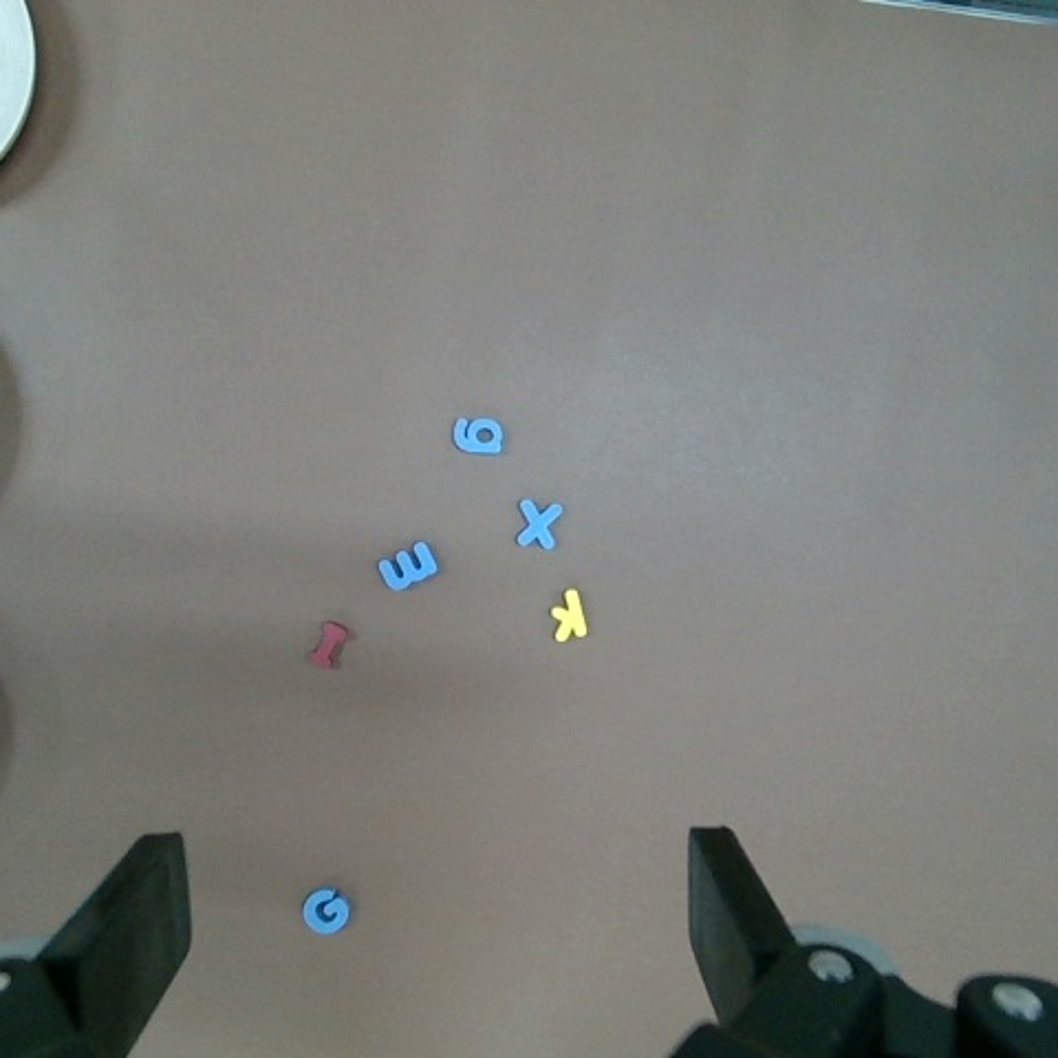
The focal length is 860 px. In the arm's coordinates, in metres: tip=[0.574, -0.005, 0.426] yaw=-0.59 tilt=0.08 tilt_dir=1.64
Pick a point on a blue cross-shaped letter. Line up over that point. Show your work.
Blue cross-shaped letter: at (538, 519)
Spot straight below the gripper: (504, 583)
Gap right in the image ≈ 0.024 m
Gap up in the image ≈ 0.045 m
Image right, in the arm's axes = (cos(yaw), sin(yaw)) = (cos(-0.59), sin(-0.59)) = (0.831, -0.556)
Image up, in the arm's axes = (-sin(yaw), cos(yaw)) = (0.556, 0.831)
Move = gap right · image right + gap up · image up = 0.024 · (0.831, -0.556) + 0.045 · (0.556, 0.831) = (0.045, 0.024) m
New position = tip + move = (0.574, -0.005) + (0.045, 0.024) = (0.619, 0.019) m
Distance to move = √(0.045² + 0.024²) = 0.051 m
Lined up already (within 0.02 m)? 0.051 ≥ 0.02, so no
